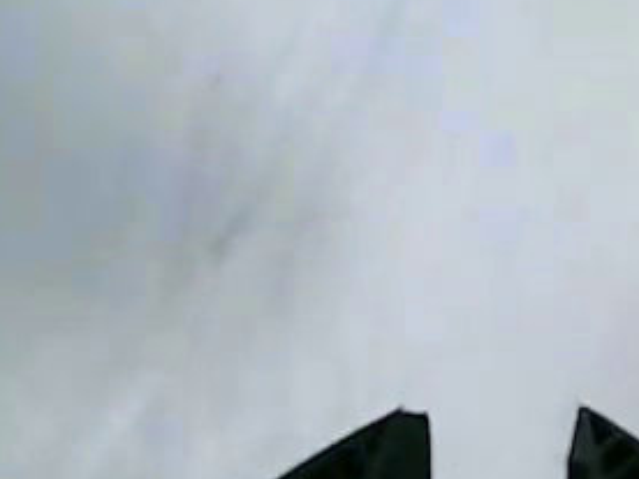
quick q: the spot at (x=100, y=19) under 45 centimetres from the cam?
yes
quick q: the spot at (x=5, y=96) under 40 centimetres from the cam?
yes
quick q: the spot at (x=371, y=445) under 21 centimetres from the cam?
yes
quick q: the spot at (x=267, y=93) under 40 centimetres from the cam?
yes
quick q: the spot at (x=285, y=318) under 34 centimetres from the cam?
yes
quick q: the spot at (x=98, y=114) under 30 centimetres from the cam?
yes
